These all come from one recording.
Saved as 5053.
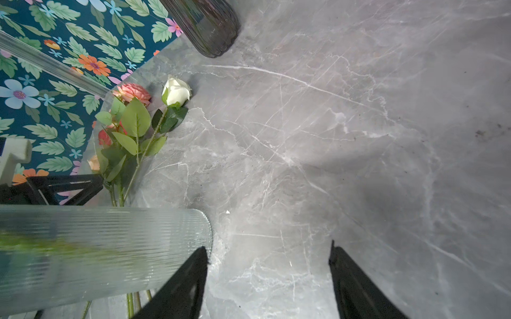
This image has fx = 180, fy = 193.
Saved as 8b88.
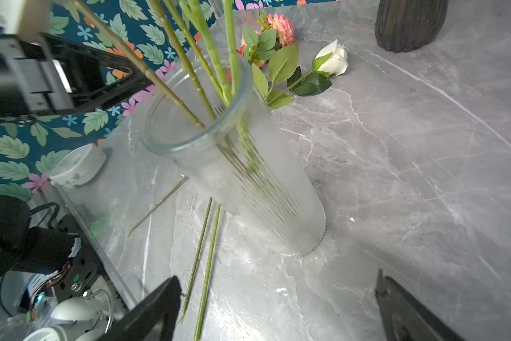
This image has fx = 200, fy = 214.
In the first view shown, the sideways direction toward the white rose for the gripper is left.
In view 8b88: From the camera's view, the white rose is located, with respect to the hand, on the right.
